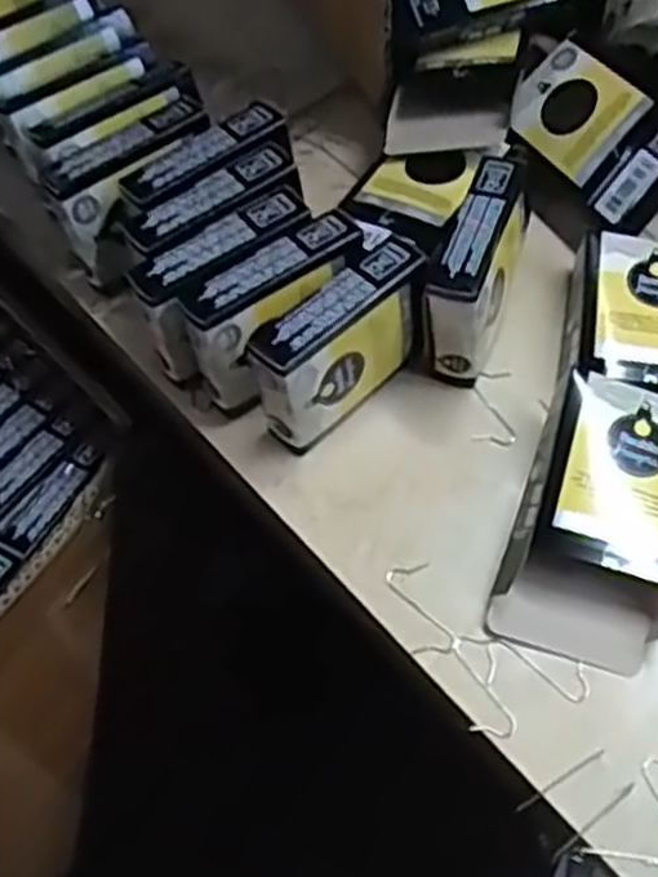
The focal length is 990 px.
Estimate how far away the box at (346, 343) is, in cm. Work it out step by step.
Endpoints: (260, 398), (425, 262)
Actual span ≈ 8.1 cm
Span in pixels = √((425 − 260)² + (398 − 262)²) = 214 px
Depth = focal length × actual span / span in pixels = 990 × 8.1 / 214 = 37.5 cm
